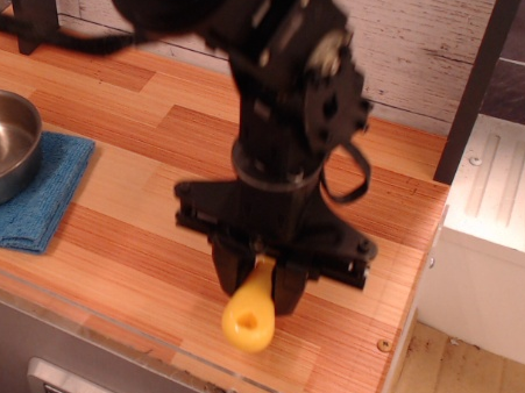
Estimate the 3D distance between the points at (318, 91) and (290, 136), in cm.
2.8
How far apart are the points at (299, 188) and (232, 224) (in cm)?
5.5
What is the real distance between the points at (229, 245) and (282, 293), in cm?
3.8
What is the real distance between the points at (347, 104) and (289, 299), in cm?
12.4
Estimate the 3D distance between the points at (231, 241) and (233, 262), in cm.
1.3
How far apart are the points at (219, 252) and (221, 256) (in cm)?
0.3
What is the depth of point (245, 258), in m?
0.38
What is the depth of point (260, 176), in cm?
30.0
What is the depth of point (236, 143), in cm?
31.3
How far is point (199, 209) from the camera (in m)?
0.37
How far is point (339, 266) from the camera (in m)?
0.34
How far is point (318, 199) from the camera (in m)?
0.35
